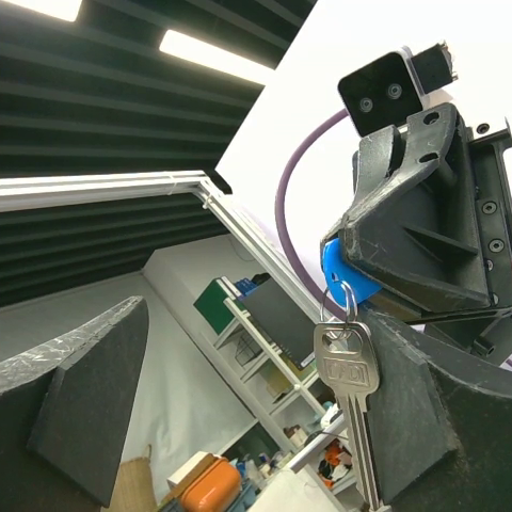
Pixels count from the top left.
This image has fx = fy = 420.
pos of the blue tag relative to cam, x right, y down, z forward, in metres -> (0.026, 0.005, 0.136)
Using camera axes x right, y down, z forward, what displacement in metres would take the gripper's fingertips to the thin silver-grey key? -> (0.031, 0.016, -0.021)
